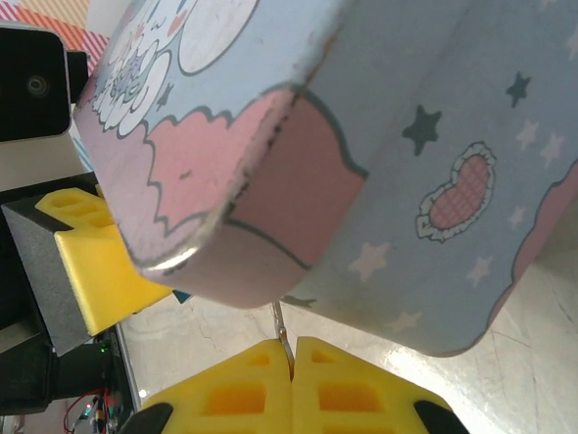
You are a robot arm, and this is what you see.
Quick one: depth of pixel x=60, y=159 in centimetres? No need to be exact. Answer in JSON.
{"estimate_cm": 17}
Which of the two, pixel x=329, y=402 or pixel x=532, y=423, is further from the camera? Answer in JSON.
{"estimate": "pixel x=532, y=423"}
Straight-line distance, pixel x=59, y=392 to pixel x=329, y=402 in centimetres? No need to be exact. Answer in JSON.
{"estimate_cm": 49}
Pixel x=572, y=279 is less than 6 centimeters from camera, true? Answer in JSON.
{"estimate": false}
Which is closest to the camera between pixel x=551, y=265 and pixel x=59, y=392? Answer in JSON.
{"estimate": "pixel x=551, y=265"}
What's the depth to pixel x=86, y=288 in centimetres? No need to be exact. Answer in JSON.
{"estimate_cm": 12}
Estimate the real-world distance between pixel x=532, y=423 and pixel x=60, y=159. [centimetres] No need to be exact. Answer in JSON.
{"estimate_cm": 20}
